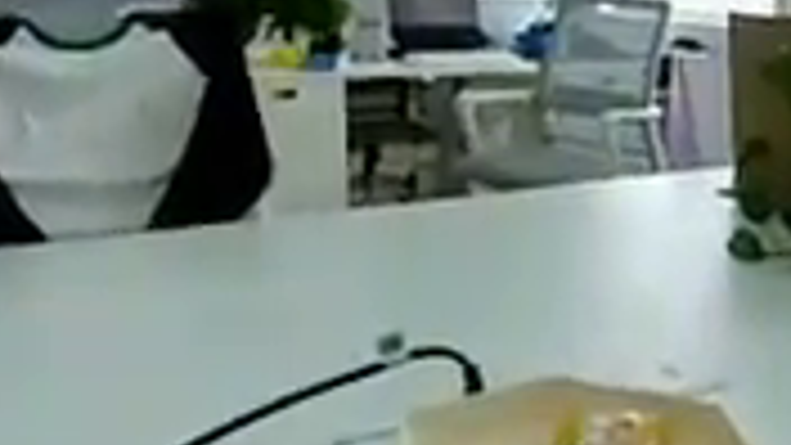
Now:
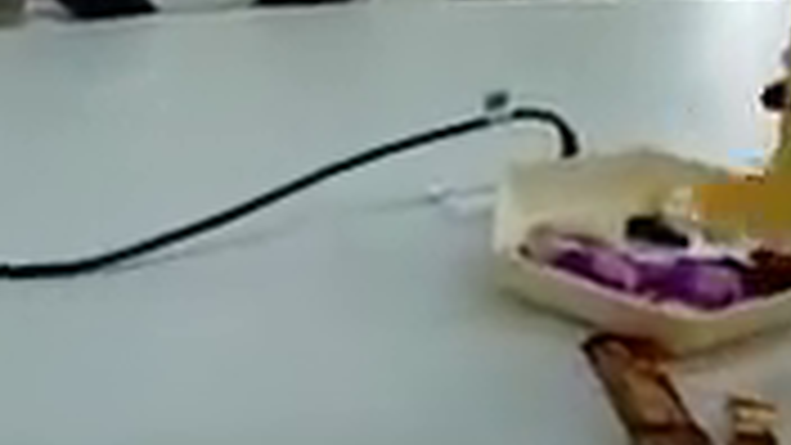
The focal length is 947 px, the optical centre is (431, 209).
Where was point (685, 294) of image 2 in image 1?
out of view
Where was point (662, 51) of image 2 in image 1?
[564, 258]
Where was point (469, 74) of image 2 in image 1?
[365, 303]
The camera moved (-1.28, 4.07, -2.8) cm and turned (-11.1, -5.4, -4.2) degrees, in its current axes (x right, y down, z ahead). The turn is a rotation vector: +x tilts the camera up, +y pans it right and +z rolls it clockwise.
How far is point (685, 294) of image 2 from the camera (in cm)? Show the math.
Same point in image 1: out of view, so can't triangulate
Estimated depth ~ 49.8 cm
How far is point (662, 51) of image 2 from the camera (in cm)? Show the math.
Same point in image 1: (564, 258)
Lens distortion: small
Corrected for the turn = (564, 258) rotated by (11.1, 5.4, 4.2) degrees = (661, 86)
Shift in y = 86 - 51 = 35 px
Pixels from centre = 86 - 209 = -123 px
Depth = (focal length * move down - pixels from centre * move ahead) / shift = (947 * 4.07 - (-123) * (-2.8)) / 35 = (3854.29 - 344.4) / 35 = 3509.89 / 35 = 100.3 cm
